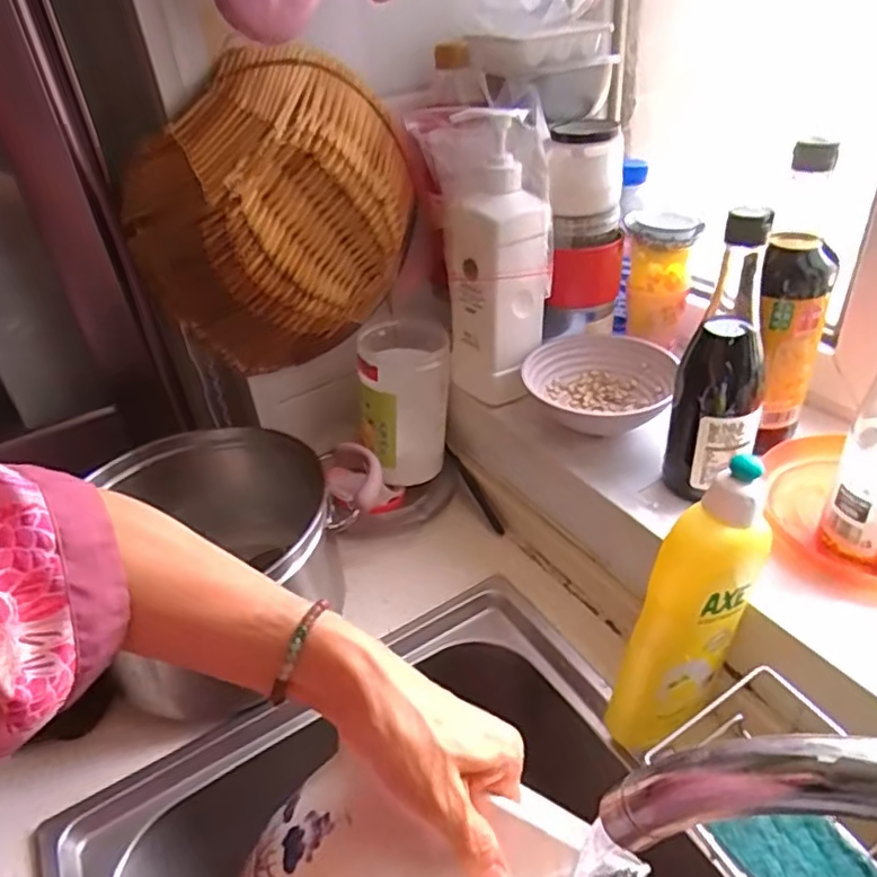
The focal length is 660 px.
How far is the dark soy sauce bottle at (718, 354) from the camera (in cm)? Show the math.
Edges: (743, 207), (699, 500)
Physical size ≈ 23.3 cm
Apparent size = sqrt((743 - 699)^2 + (500 - 207)^2) = 296 px
Distance from the camera = focal length * physical size / apparent size = 660 * 23.3 / 296 = 52.0 cm
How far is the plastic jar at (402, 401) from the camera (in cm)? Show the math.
Edges: (402, 315), (402, 487)
Physical size ≈ 19.7 cm
Apparent size = 487 - 315 = 172 px
Distance from the camera = focal length * physical size / apparent size = 660 * 19.7 / 172 = 75.6 cm
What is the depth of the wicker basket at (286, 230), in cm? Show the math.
Edges: (373, 95), (174, 319)
Physical size ≈ 29.8 cm
Apparent size = sqrt((373 - 174)^2 + (319 - 95)^2) = 300 px
Distance from the camera = focal length * physical size / apparent size = 660 * 29.8 / 300 = 65.6 cm
